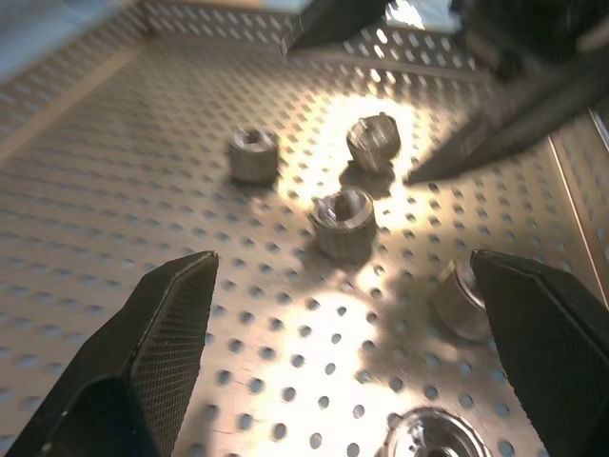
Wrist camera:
Operator: For this image, is the camera closer to the spot at pixel [165, 357] or not, when compared with the spot at pixel [378, 219]? Return a boolean.
Robot: true
Operator: I'd like the distance from the camera to the spot at pixel [343, 208].
Robot: 21.5 cm
Operator: Checking: how far is the spot at pixel [185, 100] from my camera right now?
Robot: 34.3 cm
Operator: depth check: the spot at pixel [124, 104] vs the spot at pixel [240, 435], which is farther
Robot: the spot at pixel [124, 104]
Operator: Let me check the distance from the spot at pixel [60, 356] to the spot at pixel [343, 208].
Robot: 16.2 cm
Operator: Depth reading at the spot at pixel [60, 356]?
Robot: 17.6 cm
